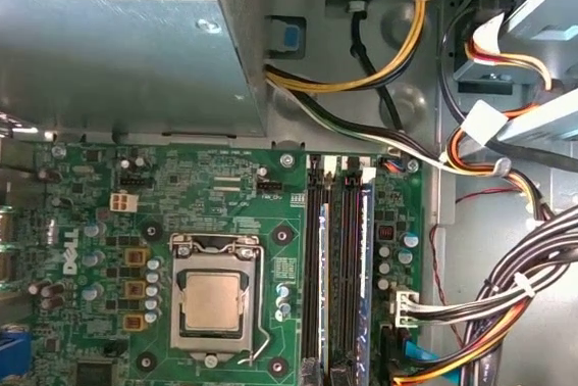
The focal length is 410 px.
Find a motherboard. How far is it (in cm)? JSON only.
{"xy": [164, 264], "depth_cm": 23.0}
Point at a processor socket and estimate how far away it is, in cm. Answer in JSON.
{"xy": [216, 268], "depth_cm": 22.8}
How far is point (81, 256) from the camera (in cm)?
23.1
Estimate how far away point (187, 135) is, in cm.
23.9
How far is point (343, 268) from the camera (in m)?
0.219
